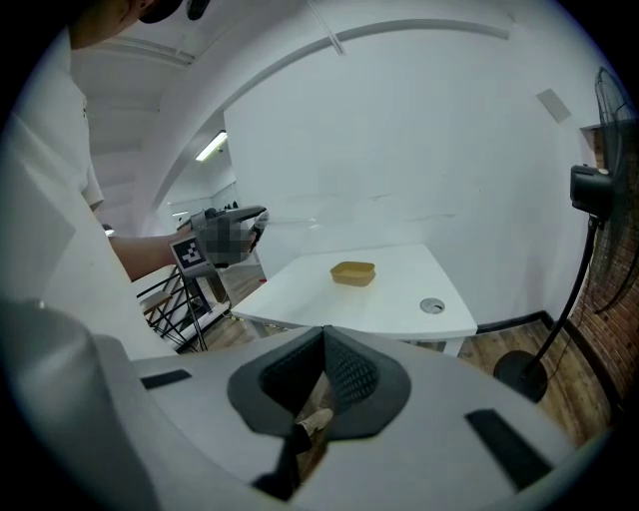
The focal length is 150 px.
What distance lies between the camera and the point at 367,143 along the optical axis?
2.204ft

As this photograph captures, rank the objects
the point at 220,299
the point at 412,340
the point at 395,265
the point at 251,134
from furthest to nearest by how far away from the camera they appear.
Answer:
1. the point at 220,299
2. the point at 251,134
3. the point at 395,265
4. the point at 412,340

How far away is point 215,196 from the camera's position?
333.5cm

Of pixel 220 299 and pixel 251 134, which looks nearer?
pixel 251 134

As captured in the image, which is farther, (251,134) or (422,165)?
(251,134)

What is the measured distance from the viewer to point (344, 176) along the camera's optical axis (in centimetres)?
77.9

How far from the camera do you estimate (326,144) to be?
0.746 m

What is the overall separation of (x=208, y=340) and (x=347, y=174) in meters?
2.305

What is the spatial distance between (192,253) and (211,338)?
2070mm

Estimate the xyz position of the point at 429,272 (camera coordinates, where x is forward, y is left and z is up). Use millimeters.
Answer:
(486, -402, -70)

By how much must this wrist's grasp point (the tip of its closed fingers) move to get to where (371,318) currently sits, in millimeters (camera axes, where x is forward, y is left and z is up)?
(268, -143, -120)

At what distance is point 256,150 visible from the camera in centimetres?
90.4

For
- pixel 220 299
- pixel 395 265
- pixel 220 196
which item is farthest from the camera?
pixel 220 196

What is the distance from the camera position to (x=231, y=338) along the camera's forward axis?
1498mm

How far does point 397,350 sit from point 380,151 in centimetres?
87.9

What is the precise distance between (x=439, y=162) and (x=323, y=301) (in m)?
0.861

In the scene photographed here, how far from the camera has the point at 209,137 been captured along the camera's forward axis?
2.193 meters

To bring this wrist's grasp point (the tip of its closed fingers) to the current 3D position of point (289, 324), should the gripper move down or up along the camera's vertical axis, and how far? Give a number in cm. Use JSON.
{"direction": "down", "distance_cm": 16.4}

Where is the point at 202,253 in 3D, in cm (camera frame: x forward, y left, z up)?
(20.2, 18.7, 0.2)

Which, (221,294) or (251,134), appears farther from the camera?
(221,294)

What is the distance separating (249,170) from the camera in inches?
38.56

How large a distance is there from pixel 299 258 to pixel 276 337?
0.925m

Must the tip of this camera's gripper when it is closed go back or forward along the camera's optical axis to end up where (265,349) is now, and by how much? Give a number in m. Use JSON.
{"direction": "back", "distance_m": 0.035}

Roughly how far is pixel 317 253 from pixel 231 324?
5.507 ft

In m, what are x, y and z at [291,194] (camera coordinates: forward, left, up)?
(0.931, 0.193, 0.390)

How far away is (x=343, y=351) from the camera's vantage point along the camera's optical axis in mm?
79

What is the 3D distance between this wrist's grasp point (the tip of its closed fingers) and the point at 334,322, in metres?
0.321
